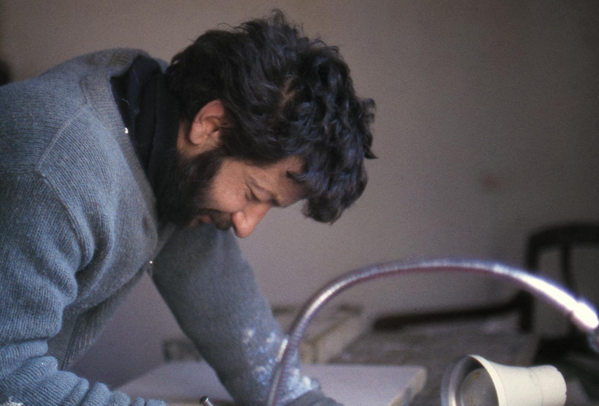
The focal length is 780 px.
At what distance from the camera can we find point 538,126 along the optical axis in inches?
126

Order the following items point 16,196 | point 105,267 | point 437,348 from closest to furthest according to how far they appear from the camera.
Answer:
point 16,196
point 105,267
point 437,348

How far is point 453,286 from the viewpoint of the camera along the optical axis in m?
3.29

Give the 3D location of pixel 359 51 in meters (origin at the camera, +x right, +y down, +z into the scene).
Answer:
(0.25, -0.63, 3.28)

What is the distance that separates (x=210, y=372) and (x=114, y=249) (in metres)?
0.66

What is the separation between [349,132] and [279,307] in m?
1.52

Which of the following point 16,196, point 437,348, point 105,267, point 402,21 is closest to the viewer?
point 16,196

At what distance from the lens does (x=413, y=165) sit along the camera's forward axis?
10.8 feet

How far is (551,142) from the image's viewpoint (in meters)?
3.20

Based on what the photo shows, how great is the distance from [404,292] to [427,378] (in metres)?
1.60

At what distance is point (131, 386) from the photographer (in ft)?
5.30

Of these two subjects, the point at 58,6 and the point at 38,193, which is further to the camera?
the point at 58,6

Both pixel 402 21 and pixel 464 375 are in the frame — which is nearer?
pixel 464 375

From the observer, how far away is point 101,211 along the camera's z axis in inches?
41.6

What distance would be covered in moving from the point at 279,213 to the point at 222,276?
1.88m

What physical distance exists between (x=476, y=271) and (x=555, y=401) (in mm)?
687

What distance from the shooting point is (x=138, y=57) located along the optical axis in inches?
51.3

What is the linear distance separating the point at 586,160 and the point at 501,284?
59 cm

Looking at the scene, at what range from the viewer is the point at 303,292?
3.38 m

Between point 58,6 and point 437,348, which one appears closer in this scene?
point 437,348

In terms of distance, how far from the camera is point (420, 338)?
2158 mm

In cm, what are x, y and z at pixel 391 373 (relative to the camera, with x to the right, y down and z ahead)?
(19, 35, 163)

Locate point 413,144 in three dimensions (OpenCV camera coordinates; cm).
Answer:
(47, -24, 327)
